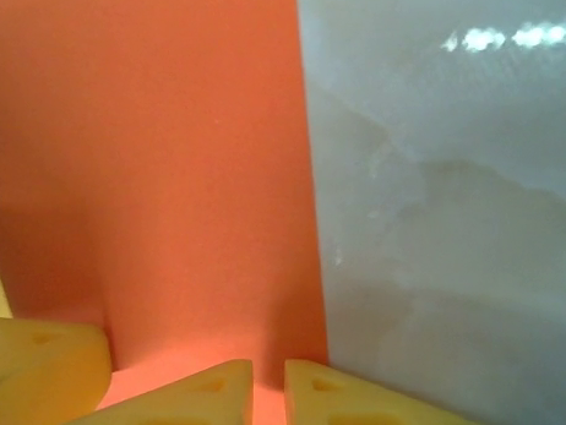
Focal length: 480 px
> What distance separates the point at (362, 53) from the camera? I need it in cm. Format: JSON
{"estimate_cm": 6.2}
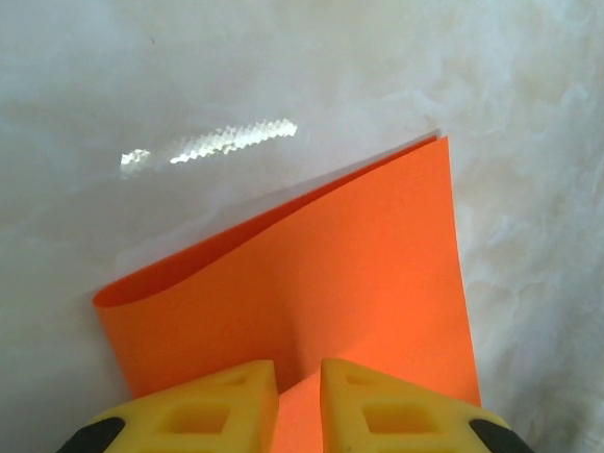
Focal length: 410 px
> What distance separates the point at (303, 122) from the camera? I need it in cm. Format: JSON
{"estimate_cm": 8.8}
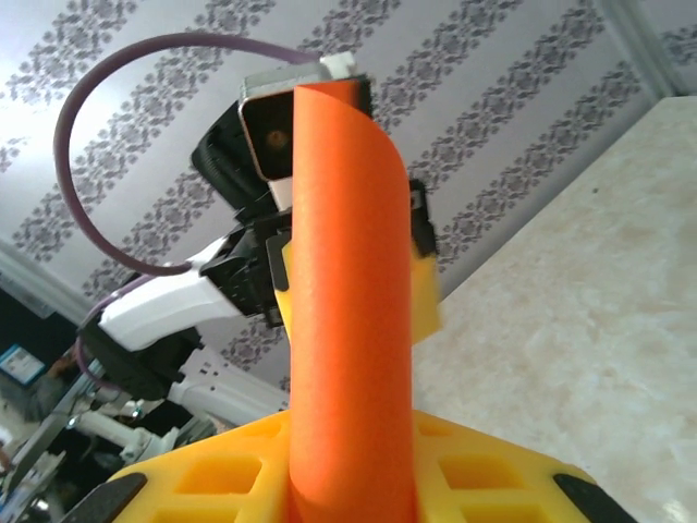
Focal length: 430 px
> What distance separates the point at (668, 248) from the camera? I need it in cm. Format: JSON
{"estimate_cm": 53.5}
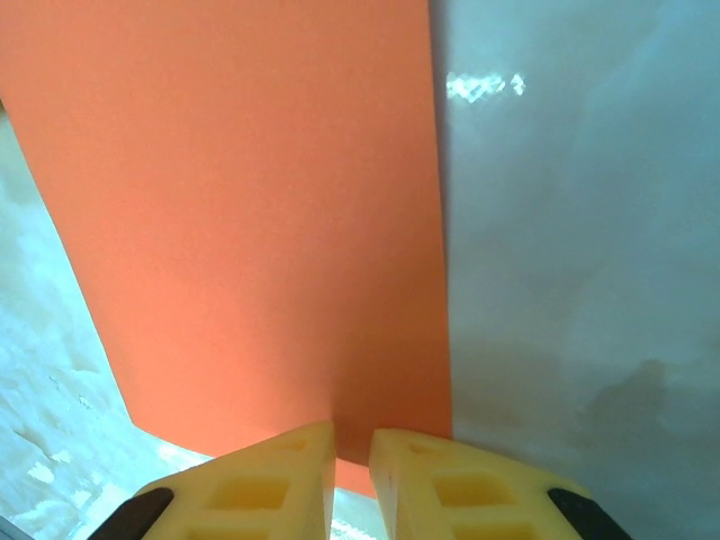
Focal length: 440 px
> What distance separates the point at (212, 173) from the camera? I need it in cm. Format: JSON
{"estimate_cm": 7.9}
